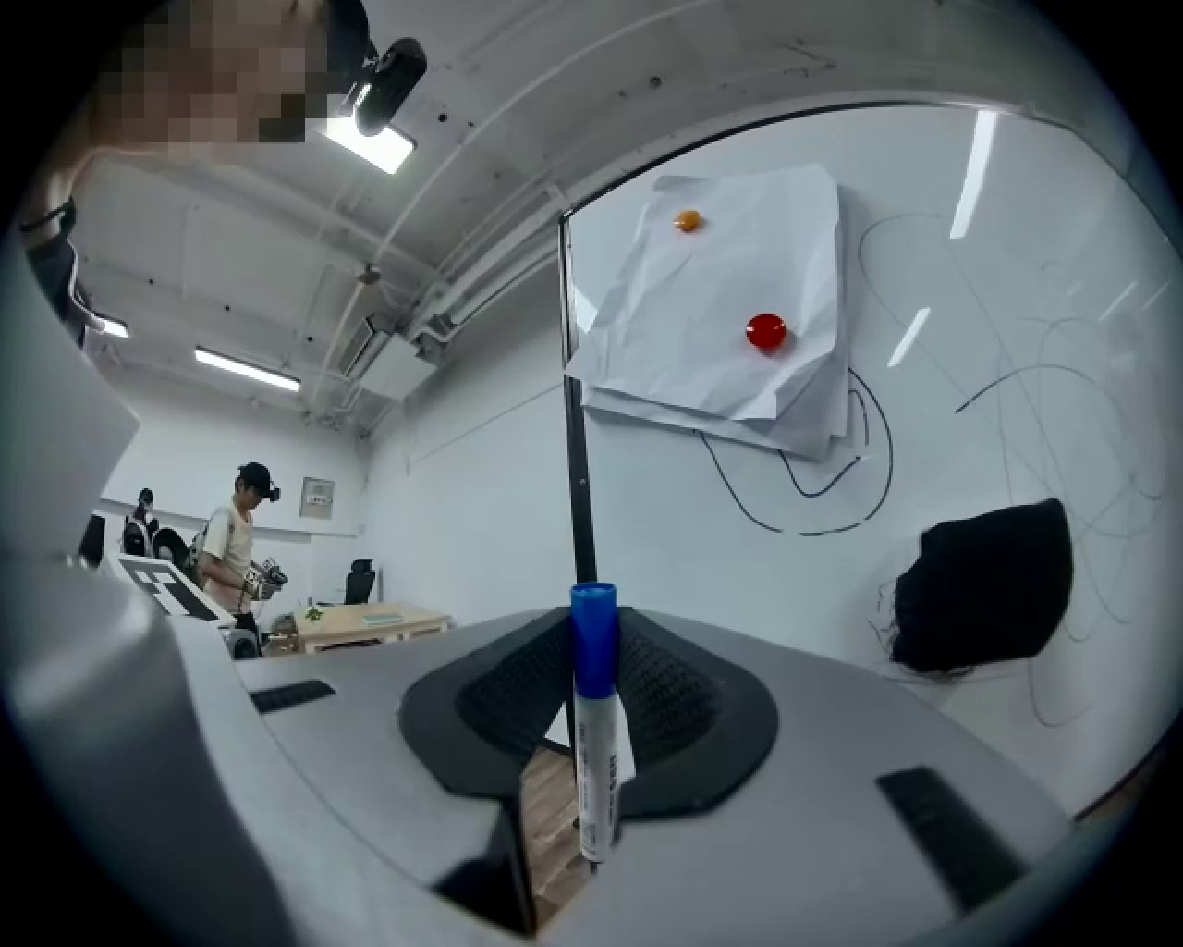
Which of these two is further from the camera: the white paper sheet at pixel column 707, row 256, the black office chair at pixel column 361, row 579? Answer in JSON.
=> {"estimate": "black office chair"}
